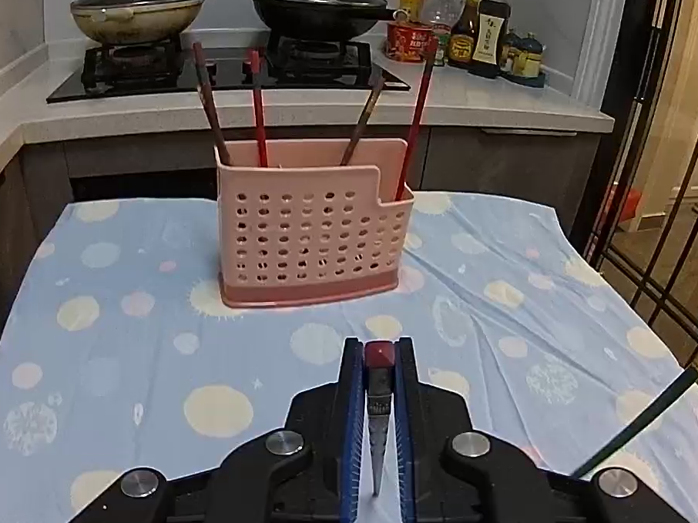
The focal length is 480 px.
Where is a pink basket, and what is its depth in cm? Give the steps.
Pixel: (310, 229)
Edges: (219, 224), (408, 220)
Size in pixels = sqrt((408 - 219)^2 + (224 - 220)^2) = 189 px
Physical size: about 18.0 cm
Distance = focal length * physical size / size in pixels = 480 * 18.0 / 189 = 45.7 cm
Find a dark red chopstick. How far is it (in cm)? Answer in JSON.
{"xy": [413, 135], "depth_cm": 46.0}
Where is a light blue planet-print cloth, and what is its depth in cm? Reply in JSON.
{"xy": [122, 365], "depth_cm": 34.9}
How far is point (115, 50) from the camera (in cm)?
92.4
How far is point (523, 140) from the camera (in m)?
1.05
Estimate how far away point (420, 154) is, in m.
0.98
